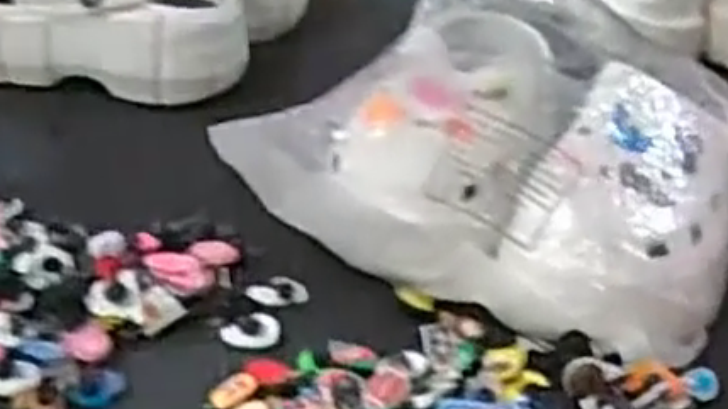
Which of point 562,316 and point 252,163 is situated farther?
point 252,163

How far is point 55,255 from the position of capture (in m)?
0.64

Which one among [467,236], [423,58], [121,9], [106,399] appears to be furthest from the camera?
[121,9]

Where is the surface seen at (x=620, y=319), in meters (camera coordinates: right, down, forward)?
(0.129, 0.058, 0.567)

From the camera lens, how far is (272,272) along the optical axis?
67.8 cm

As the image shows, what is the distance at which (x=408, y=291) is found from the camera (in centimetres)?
63.7

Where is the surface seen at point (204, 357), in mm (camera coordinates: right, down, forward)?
(-79, 77, 588)

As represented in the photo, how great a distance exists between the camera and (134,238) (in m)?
0.68

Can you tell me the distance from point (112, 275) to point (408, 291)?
0.15 metres

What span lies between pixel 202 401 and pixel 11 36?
0.39 meters

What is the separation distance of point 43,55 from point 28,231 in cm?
21.5

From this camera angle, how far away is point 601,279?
0.56m

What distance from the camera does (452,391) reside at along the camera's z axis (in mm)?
537

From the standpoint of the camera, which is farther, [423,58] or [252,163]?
[423,58]

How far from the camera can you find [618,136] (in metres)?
0.63

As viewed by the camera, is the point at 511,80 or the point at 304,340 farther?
the point at 511,80

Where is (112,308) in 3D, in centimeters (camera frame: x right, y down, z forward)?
(-12.6, 5.3, 60.3)

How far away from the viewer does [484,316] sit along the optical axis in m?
0.60

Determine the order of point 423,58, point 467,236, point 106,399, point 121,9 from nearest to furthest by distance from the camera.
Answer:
1. point 106,399
2. point 467,236
3. point 423,58
4. point 121,9

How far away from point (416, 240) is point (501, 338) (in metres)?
0.07

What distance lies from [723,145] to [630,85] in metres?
0.07

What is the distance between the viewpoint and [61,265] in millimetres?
631

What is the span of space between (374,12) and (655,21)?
23.8cm
